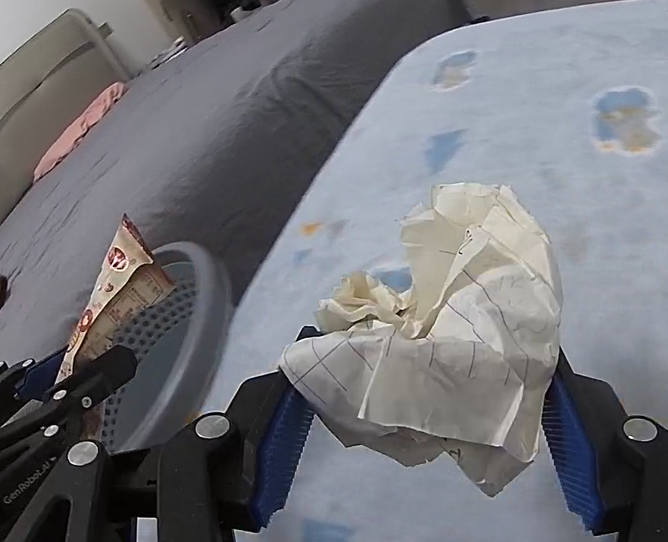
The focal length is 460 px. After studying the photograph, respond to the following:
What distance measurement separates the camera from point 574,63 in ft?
1.106

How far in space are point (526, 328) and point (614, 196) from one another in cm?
19.3

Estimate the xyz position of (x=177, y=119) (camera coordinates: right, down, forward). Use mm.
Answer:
(-313, -280, 811)

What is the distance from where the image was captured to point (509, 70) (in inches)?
14.99

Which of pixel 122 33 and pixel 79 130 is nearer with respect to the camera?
pixel 79 130

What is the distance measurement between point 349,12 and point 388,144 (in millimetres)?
598

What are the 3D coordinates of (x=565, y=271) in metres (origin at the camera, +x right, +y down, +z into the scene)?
(0.122, 0.002, 0.221)

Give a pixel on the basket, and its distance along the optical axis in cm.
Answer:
[194, 331], 32.6 cm

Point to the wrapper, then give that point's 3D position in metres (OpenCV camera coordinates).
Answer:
(116, 286), at (-0.107, 0.009, 0.206)

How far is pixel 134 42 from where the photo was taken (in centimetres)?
256.9

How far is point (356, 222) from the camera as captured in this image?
1.125ft

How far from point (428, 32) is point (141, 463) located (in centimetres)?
112.3

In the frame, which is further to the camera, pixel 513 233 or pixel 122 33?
pixel 122 33

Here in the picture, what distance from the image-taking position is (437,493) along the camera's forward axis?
18.6 centimetres

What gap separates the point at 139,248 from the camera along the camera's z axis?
211 millimetres

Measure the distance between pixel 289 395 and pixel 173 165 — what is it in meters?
0.613

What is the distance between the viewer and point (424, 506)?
18.5 cm

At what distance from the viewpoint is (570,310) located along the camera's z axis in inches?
8.10
